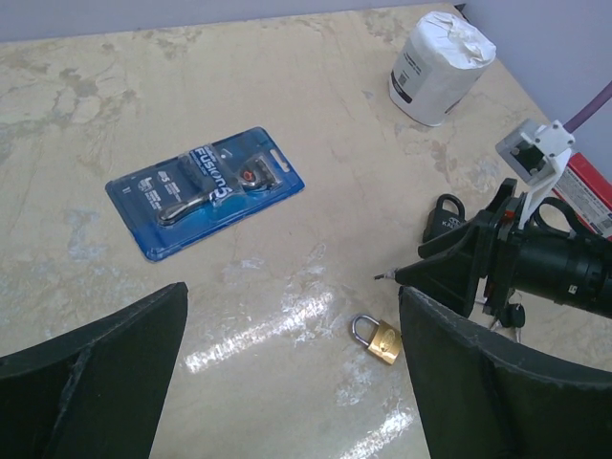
If the gripper ignored the item closer to the image's bottom edge, which of the brass padlock @ (385,344) or the black padlock @ (443,220) would it pick? Return JSON.
Answer:
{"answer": "the black padlock"}
After turning the picture upside down, would the brass padlock @ (385,344) end up nearer the bottom edge than the black padlock @ (443,220)? Return JSON.
Answer:
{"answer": "no"}
